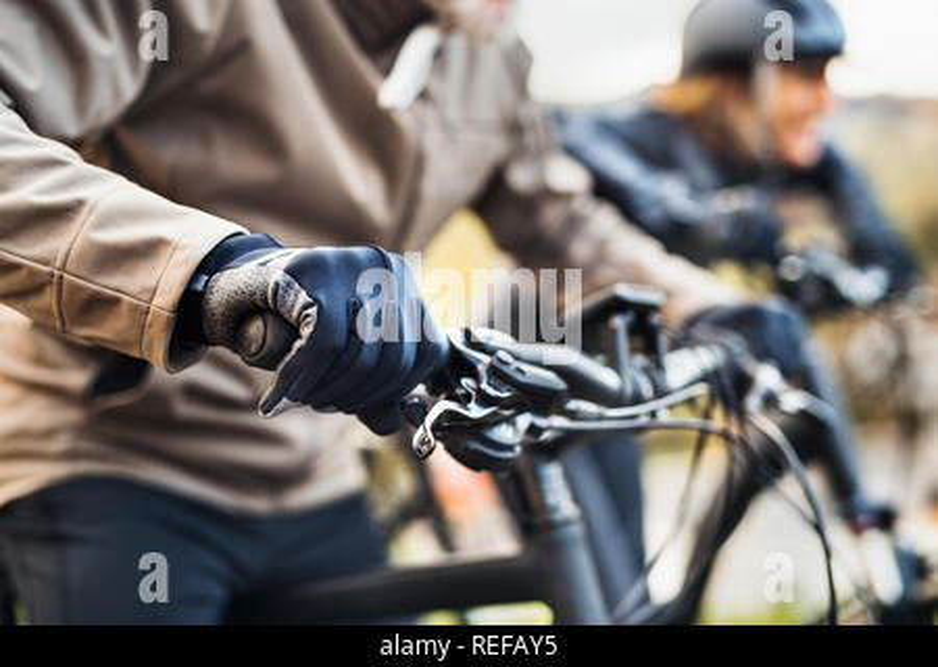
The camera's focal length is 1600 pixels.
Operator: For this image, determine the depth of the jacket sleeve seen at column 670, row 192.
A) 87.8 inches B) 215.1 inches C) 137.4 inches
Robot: A
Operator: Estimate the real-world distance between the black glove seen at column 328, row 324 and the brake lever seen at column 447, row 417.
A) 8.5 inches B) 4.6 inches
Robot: B
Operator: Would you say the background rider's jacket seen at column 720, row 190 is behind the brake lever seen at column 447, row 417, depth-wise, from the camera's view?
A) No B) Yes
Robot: B
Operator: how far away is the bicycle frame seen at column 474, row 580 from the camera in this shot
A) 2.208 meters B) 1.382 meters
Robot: B
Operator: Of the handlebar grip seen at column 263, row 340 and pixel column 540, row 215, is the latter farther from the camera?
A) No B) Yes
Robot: B
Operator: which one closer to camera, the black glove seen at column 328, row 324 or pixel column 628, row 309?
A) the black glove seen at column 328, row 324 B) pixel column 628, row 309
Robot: A
